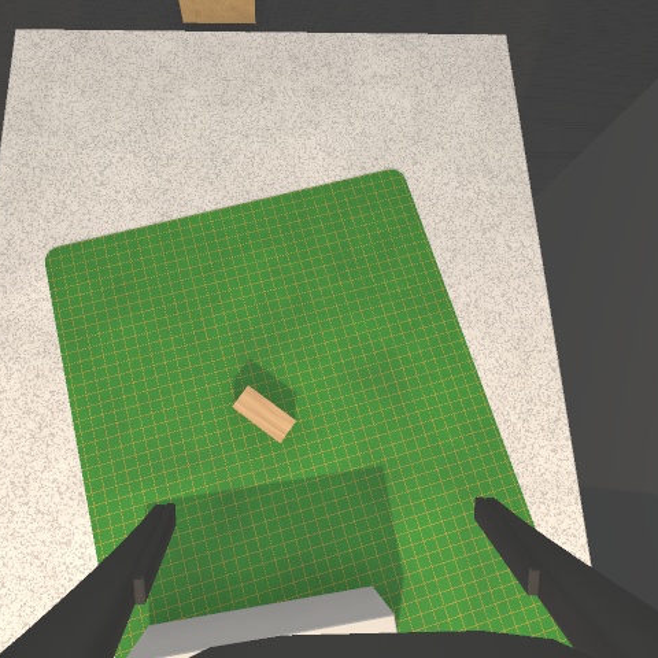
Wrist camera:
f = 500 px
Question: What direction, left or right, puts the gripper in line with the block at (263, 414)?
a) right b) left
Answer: b) left

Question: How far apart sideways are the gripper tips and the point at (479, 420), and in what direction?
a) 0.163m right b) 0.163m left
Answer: a) 0.163m right

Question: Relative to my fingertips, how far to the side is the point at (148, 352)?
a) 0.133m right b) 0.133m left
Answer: b) 0.133m left

